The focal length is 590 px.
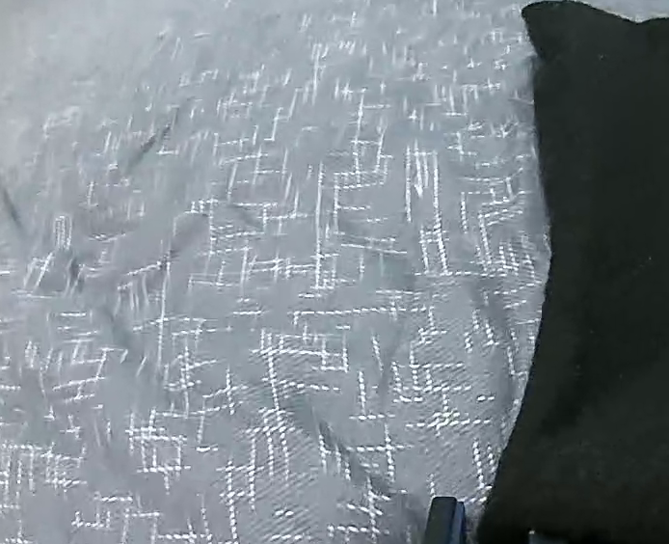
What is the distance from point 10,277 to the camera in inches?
7.83

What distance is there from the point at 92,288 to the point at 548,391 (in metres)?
0.143

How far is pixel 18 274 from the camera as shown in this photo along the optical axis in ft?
0.652

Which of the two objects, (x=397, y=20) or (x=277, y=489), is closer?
(x=277, y=489)

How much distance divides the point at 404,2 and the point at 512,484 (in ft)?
0.791

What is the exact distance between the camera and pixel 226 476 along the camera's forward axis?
0.443 ft

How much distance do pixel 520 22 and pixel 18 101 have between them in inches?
10.38

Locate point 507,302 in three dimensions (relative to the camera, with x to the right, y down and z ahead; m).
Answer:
(0.046, 0.008, 0.153)

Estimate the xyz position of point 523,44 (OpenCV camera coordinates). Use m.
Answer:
(0.075, -0.100, 0.235)

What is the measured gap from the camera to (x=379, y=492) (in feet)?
0.414

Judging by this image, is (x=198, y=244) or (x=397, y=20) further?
(x=397, y=20)

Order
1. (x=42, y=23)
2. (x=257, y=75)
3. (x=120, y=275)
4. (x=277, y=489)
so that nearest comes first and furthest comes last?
(x=277, y=489), (x=120, y=275), (x=257, y=75), (x=42, y=23)

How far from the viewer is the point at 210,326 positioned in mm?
165

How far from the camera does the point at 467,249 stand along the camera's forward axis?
0.167m

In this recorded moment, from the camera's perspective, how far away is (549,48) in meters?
0.200

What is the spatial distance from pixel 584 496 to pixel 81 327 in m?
0.150

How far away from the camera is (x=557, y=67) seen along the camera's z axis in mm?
192

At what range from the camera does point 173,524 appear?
13.0cm

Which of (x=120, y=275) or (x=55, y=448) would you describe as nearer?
(x=55, y=448)

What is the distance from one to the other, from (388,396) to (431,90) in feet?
0.422

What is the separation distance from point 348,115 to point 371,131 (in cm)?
1.4

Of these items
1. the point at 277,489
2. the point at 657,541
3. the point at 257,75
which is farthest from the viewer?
the point at 257,75

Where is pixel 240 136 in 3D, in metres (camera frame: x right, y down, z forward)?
(-0.037, -0.051, 0.220)
